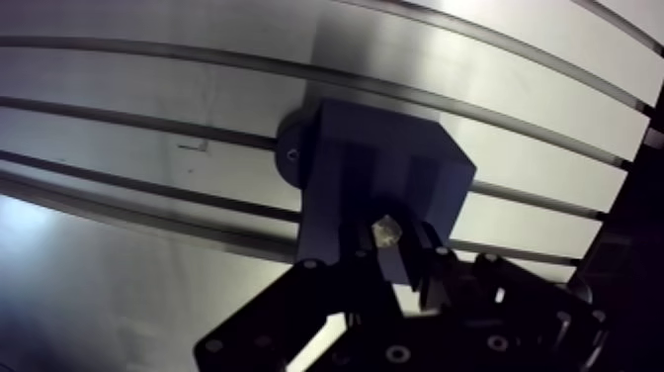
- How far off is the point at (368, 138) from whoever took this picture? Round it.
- 7 in
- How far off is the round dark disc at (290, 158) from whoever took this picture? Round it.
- 9 in
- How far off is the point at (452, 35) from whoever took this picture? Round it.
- 8 in
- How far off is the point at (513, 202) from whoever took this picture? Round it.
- 10 in
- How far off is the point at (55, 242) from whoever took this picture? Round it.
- 11 in
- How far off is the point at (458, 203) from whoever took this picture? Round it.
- 7 in
